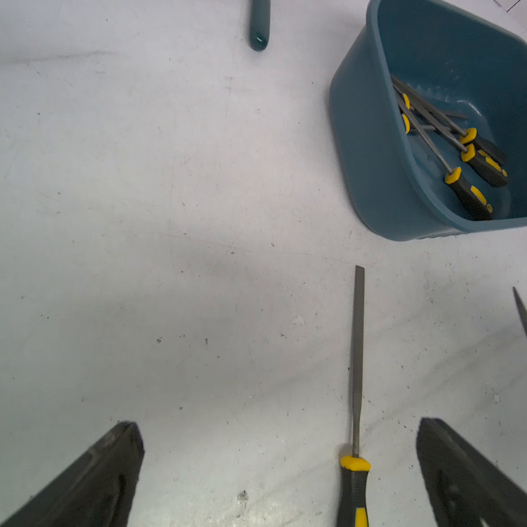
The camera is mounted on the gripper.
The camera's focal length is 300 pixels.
pre-approach TCP alignment for the teal handle at <260, 39>: left by 0.7 cm and up by 12.7 cm
the teal handle at <260, 39> offset from the gripper tips along pointing direction: 19.3 cm
